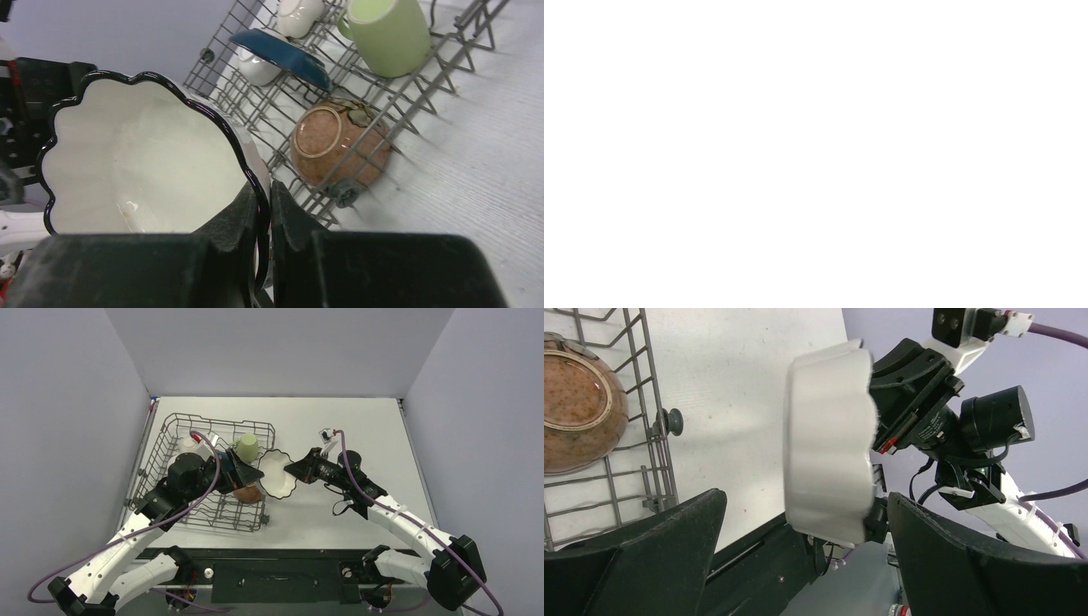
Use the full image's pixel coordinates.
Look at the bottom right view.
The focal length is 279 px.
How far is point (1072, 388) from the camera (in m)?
0.561
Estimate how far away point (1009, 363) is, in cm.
60.6
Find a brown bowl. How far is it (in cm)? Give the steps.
Pixel: (576, 411)
Endpoints: (586, 348), (586, 466)
Size in the image = 466 − 348 = 118 px
Physical size ≈ 10.7 cm
Depth = focal length × physical size / size in the image = 279 × 10.7 / 118 = 25.3 cm
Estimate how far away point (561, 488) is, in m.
0.274
